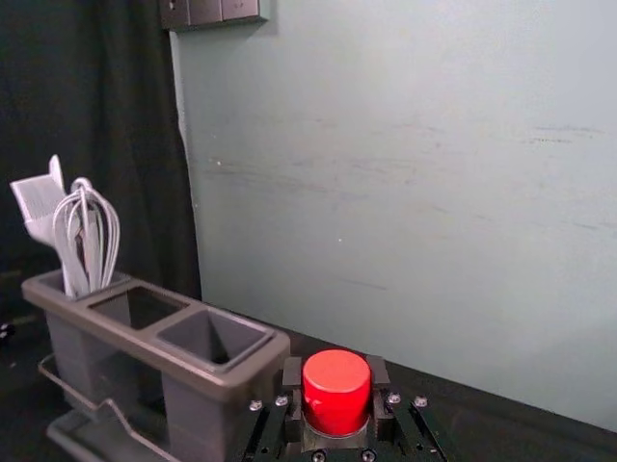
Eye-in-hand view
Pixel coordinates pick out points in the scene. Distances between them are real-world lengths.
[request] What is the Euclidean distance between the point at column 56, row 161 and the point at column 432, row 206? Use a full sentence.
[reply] Going straight from the point at column 56, row 161 to the point at column 432, row 206 covers 22.8 inches.
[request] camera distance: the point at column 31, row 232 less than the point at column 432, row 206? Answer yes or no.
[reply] yes
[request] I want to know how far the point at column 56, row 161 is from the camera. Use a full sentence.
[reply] Judging by eye, the point at column 56, row 161 is 12.6 inches from the camera.
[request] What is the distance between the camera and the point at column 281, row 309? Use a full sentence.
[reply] The point at column 281, row 309 is at a depth of 36.6 inches.
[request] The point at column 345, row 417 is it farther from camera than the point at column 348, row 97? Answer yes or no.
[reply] no
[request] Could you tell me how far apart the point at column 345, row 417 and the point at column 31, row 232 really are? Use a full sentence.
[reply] The vector from the point at column 345, row 417 to the point at column 31, row 232 has a length of 10.9 inches.
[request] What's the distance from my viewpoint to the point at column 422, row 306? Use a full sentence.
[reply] The point at column 422, row 306 is at a depth of 29.8 inches.
